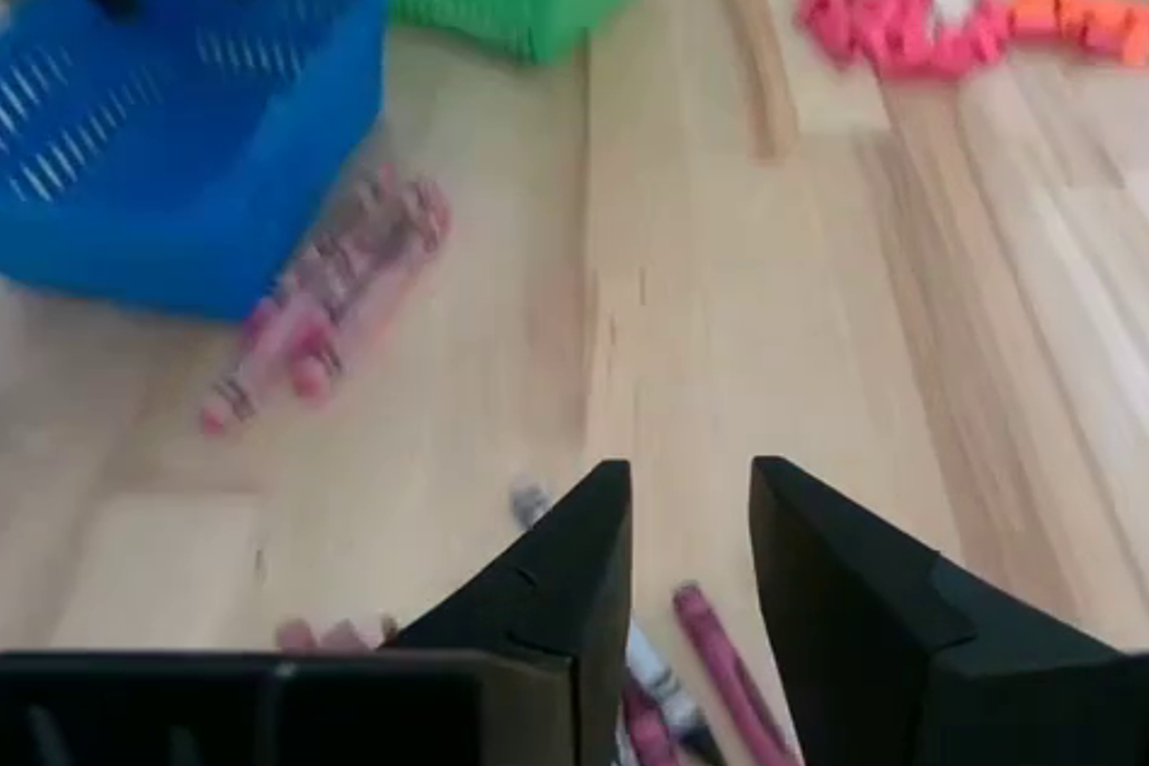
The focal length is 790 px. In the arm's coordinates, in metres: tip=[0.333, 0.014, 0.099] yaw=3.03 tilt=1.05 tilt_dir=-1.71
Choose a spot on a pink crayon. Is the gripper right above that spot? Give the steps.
Pink crayon: at (762, 730)
Where the gripper would land: (644, 704)
Offset right in the picture ≈ 0.029 m
Offset up in the picture ≈ -0.005 m
Picture right, in the arm's axes = (cos(yaw), sin(yaw)) = (cos(3.03), sin(3.03)) = (-0.994, 0.111)
Picture up, in the arm's axes = (-sin(yaw), cos(yaw)) = (-0.111, -0.994)
Move = offset right × picture right + offset up × picture up = 0.029 × (-0.994, 0.111) + (-0.005) × (-0.111, -0.994) = (-0.028, 0.008) m
Goal = tip + move = (0.333, 0.014) + (-0.028, 0.008) = (0.305, 0.022) m
Distance to move = √((-0.028)² + 0.008²) = 0.029 m
Lined up (within 0.02 m)? 0.029 ≥ 0.02, so no
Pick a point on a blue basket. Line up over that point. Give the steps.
Blue basket: at (115, 151)
Where the gripper would land: (644, 704)
Offset right in the picture ≈ -0.205 m
Offset up in the picture ≈ 0.197 m
Picture right, in the arm's axes = (cos(yaw), sin(yaw)) = (cos(3.03), sin(3.03)) = (-0.994, 0.111)
Picture up, in the arm's axes = (-sin(yaw), cos(yaw)) = (-0.111, -0.994)
Move = offset right × picture right + offset up × picture up = -0.205 × (-0.994, 0.111) + 0.197 × (-0.111, -0.994) = (0.182, -0.219) m
Goal = tip + move = (0.333, 0.014) + (0.182, -0.219) = (0.515, -0.205) m
Distance to move = √(0.182² + (-0.219)²) = 0.285 m
Lined up before the move (within 0.02 m)? 0.285 ≥ 0.02, so no
